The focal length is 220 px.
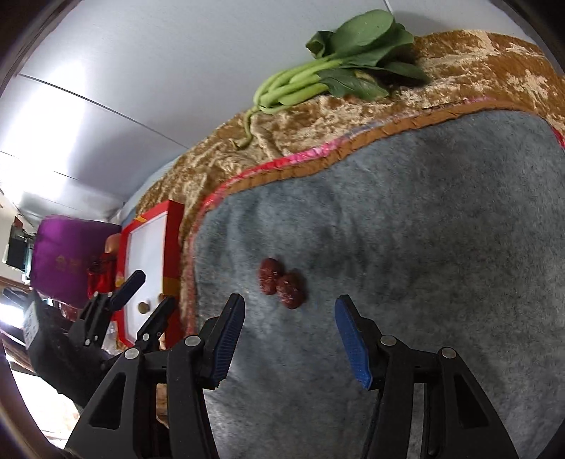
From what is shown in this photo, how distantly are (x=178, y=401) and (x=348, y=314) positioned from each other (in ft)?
0.255

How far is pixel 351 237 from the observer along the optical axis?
14.6cm

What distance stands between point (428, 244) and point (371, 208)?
0.045 meters

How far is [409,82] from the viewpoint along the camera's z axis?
0.432 ft

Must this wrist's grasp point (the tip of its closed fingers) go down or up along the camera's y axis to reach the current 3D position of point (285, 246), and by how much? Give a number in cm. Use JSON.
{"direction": "up", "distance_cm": 3.3}

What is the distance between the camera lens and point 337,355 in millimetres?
139

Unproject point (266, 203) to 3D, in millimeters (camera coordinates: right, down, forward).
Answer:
(-18, -35, 191)

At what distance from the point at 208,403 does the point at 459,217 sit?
0.303 metres

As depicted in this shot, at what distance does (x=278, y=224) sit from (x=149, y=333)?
0.152 m

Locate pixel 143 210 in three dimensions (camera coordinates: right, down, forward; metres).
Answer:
(-0.314, -0.069, 0.396)

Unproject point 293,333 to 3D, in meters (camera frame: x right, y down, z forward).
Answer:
(0.005, 0.075, 0.167)

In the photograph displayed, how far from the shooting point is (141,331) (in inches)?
5.88

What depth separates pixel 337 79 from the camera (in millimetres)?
156

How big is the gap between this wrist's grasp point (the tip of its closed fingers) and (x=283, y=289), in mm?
36

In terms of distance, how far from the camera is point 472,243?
0.316ft

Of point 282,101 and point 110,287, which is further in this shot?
point 110,287

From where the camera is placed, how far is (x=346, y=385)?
0.408ft

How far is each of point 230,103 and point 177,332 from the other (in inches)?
13.13

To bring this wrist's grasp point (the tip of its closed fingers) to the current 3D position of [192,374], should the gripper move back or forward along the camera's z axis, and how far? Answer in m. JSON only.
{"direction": "back", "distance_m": 0.074}

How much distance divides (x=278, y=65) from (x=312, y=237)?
21.2 centimetres

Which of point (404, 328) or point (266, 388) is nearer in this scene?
point (404, 328)

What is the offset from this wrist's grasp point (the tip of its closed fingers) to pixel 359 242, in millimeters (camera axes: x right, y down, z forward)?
(49, -36, 13)

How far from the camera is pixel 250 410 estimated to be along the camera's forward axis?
0.538 ft

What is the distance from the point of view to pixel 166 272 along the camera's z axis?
10.43 inches

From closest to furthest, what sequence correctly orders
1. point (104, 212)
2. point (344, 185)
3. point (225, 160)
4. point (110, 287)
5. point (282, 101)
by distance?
1. point (344, 185)
2. point (282, 101)
3. point (225, 160)
4. point (110, 287)
5. point (104, 212)

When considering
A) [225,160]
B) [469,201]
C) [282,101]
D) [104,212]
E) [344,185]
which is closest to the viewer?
[469,201]

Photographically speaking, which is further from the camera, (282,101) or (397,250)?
(282,101)
